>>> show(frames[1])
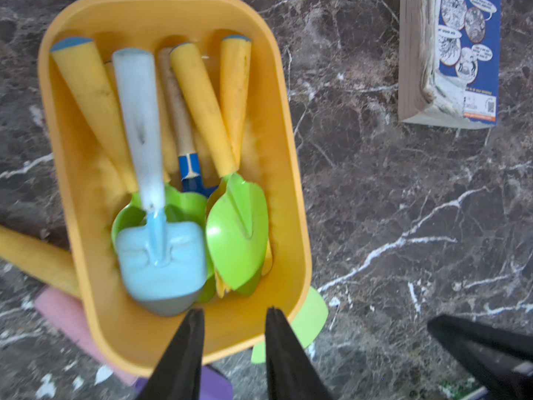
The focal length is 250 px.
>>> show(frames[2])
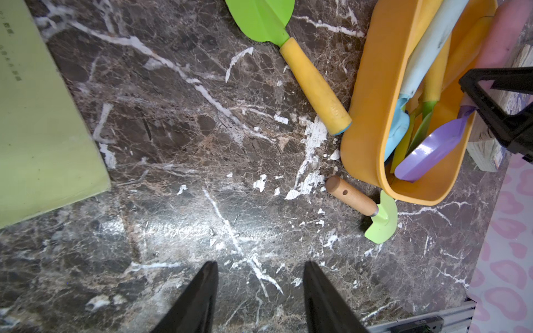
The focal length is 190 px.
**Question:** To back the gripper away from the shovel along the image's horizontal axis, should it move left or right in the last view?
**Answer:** left

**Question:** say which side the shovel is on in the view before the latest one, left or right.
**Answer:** left

